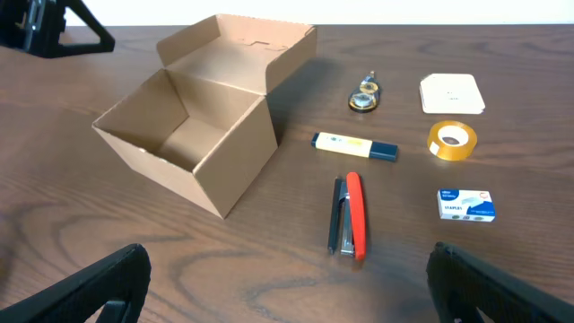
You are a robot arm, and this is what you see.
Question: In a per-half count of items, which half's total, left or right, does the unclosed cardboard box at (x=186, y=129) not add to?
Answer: right

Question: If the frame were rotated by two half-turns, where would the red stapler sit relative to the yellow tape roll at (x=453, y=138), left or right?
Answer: left

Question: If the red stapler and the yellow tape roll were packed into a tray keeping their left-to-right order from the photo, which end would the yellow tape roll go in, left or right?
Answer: right

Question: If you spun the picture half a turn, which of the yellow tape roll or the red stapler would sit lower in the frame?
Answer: the yellow tape roll

